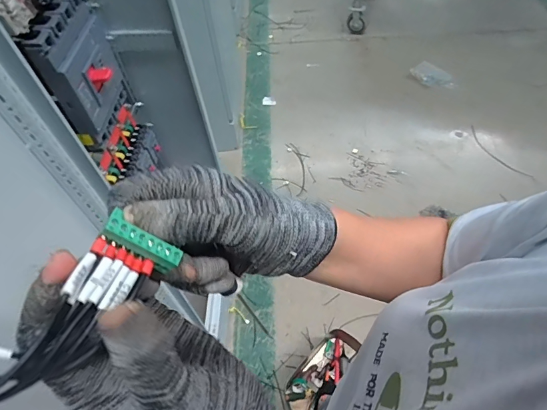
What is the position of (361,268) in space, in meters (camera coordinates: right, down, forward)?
(0.072, 0.052, 0.305)

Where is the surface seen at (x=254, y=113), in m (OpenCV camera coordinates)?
(-0.101, -0.502, 2.106)

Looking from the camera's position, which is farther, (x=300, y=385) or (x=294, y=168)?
(x=294, y=168)

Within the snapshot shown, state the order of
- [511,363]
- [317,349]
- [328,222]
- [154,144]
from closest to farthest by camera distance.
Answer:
1. [511,363]
2. [328,222]
3. [154,144]
4. [317,349]

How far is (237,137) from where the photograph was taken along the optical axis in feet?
6.22

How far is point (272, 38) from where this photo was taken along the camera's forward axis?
8.274 ft

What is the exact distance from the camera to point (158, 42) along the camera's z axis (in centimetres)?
111.8

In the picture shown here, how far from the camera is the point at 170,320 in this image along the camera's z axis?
247 millimetres

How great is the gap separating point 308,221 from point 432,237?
0.498 feet

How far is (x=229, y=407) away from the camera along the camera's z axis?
202mm

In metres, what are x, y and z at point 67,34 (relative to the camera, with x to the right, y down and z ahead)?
(-0.372, -0.311, 0.734)

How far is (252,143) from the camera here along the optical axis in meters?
1.96

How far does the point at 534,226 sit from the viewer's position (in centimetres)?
23.4

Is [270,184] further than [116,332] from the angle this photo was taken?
Yes

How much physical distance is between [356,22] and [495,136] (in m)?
1.11

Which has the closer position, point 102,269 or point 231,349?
point 102,269

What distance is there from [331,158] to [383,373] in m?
1.64

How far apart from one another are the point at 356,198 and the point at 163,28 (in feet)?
3.43

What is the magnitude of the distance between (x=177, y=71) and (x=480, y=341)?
3.835 ft

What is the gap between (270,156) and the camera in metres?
1.92

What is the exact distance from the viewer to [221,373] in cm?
22.3

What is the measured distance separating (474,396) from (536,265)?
0.08m

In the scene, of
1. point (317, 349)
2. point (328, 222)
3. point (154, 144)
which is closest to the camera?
point (328, 222)
